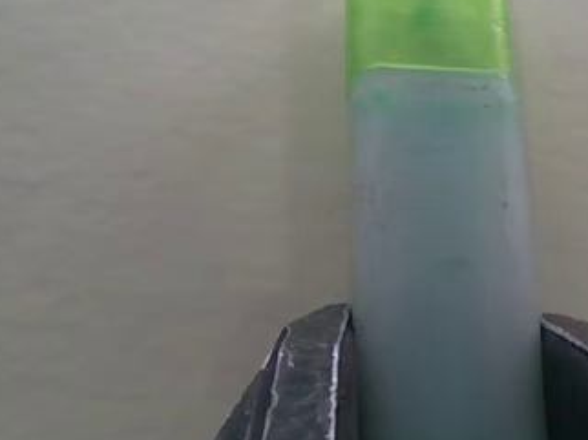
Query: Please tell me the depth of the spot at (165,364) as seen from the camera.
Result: 10.1 cm
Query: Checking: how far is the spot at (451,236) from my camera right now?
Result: 8.8 cm
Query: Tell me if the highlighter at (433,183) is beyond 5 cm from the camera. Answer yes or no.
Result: Yes
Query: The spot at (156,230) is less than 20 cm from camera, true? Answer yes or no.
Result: Yes
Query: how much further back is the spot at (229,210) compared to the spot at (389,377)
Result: 2.8 cm
